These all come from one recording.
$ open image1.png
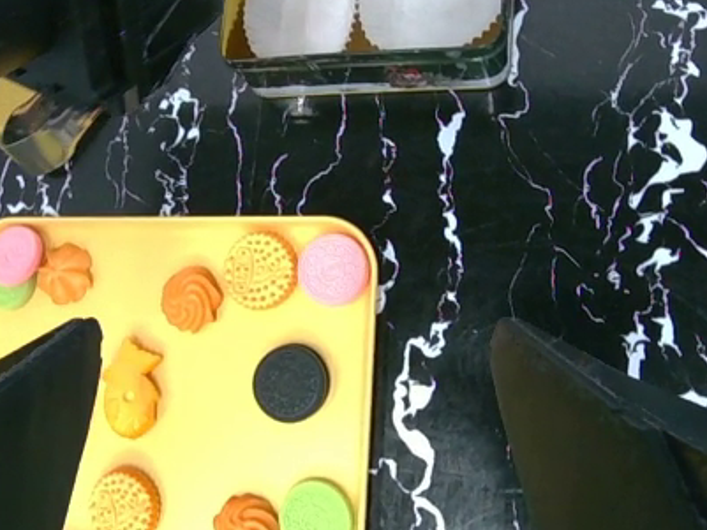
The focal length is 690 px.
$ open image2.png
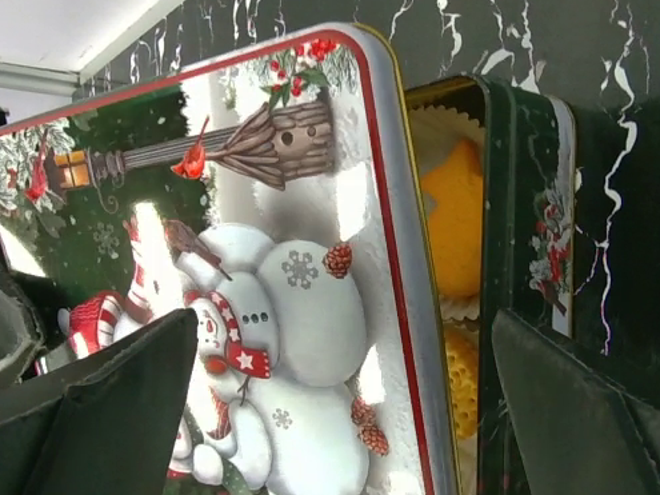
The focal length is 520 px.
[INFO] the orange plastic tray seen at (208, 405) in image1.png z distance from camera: 0.434 m
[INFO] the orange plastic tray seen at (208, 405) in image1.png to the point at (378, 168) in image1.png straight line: 0.184 m
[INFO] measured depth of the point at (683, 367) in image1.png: 0.373 m
